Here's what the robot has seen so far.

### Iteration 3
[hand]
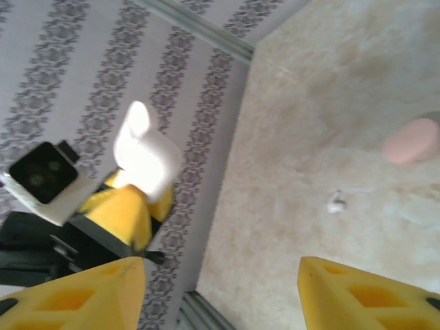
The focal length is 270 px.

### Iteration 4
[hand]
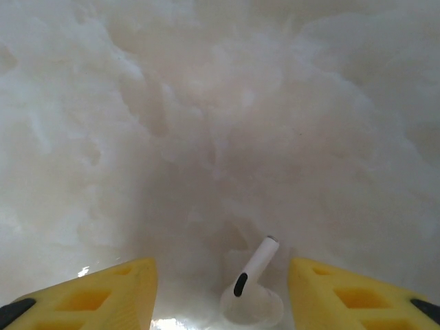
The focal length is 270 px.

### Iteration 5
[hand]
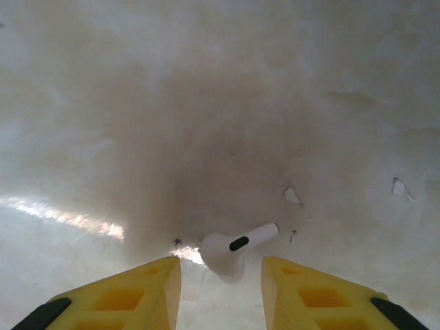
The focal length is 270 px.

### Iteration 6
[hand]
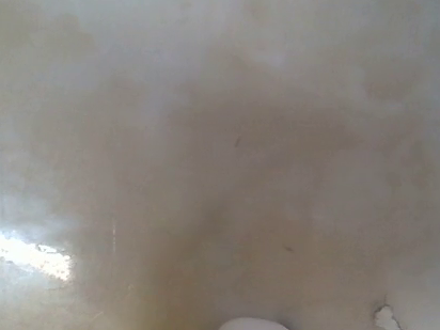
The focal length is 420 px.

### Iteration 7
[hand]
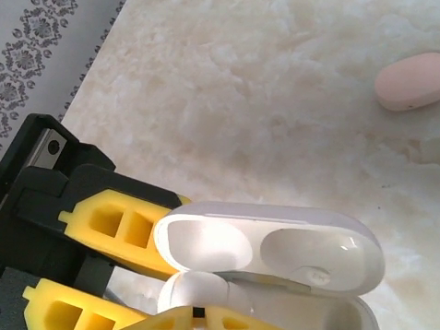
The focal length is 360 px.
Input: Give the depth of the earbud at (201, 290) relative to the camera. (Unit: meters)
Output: Approximately 0.096 m.
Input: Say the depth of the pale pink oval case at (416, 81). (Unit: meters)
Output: Its depth is about 0.318 m.
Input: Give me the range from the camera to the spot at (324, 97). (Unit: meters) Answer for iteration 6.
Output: The depth is 0.083 m.
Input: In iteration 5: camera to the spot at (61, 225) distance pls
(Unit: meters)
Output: 0.102 m or so.
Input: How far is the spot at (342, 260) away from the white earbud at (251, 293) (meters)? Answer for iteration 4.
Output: About 0.037 m apart.
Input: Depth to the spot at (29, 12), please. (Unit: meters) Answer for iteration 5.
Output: Close to 0.087 m.
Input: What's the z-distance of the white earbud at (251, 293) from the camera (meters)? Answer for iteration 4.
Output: 0.104 m from the camera.
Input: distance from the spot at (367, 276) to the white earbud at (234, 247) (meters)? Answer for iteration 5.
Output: 0.071 m
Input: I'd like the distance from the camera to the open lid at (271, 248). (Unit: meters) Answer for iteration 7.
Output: Maybe 0.093 m.
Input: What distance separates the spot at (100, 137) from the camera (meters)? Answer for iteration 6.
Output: Close to 0.082 m.
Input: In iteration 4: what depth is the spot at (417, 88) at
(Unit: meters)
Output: Depth: 0.104 m.
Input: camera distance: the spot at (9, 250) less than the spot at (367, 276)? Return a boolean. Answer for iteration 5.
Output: True
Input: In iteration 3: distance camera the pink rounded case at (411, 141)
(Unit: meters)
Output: The pink rounded case at (411, 141) sits about 0.295 m away.
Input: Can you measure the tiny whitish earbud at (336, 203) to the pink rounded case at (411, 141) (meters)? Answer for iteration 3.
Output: Best guess: 0.126 m.
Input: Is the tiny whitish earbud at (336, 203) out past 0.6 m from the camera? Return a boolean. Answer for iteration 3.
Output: False
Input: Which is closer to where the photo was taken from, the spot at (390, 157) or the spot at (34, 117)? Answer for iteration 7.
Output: It's the spot at (34, 117).
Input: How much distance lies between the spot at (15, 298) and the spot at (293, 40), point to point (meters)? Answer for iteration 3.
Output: Roughly 0.682 m.
